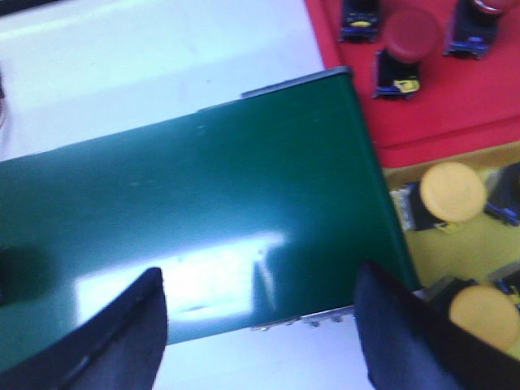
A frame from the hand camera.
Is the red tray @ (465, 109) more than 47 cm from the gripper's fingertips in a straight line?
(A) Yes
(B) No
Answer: (B)
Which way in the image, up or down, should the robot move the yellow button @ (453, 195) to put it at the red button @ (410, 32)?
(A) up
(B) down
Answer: (A)
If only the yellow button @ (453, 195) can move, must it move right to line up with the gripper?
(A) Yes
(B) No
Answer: (B)
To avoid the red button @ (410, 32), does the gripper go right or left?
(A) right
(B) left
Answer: (B)
